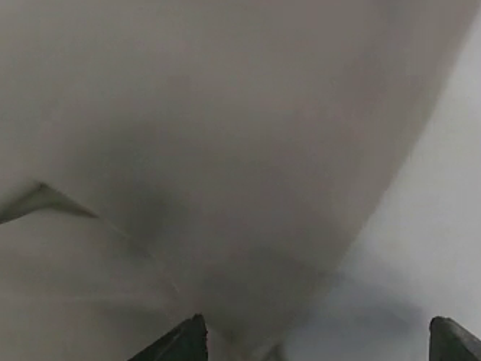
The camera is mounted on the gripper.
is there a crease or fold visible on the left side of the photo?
yes, there's a fold in the material on the left.

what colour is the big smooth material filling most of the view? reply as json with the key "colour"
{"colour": "greyish brown"}

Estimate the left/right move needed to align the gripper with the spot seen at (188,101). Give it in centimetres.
3.3 left

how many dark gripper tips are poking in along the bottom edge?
two of them

